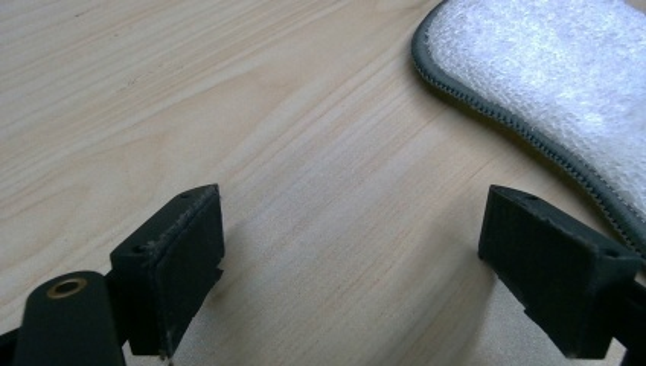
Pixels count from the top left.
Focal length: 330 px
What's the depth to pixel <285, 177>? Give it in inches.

4.6

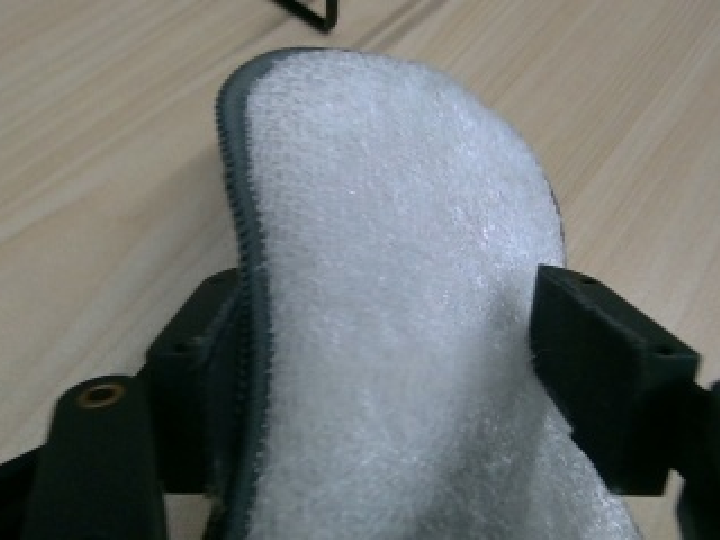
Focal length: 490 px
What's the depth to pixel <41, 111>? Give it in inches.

5.8

